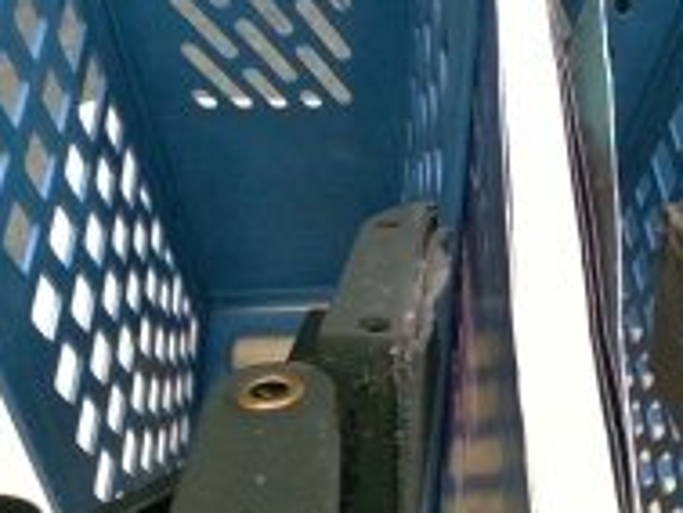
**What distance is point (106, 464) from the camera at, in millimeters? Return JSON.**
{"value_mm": 220}

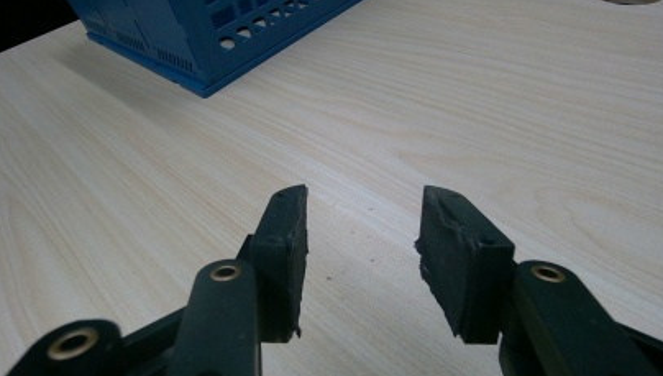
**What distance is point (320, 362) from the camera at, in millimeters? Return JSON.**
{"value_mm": 141}

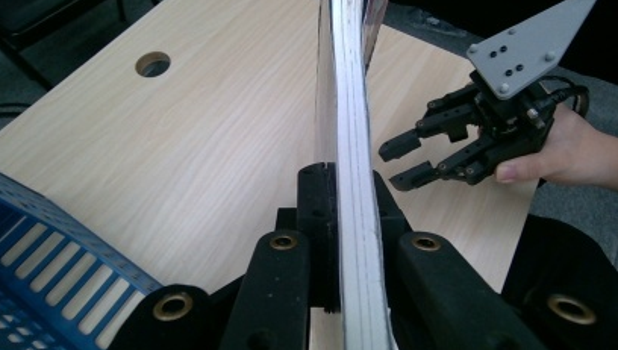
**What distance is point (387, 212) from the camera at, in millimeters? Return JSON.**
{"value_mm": 83}

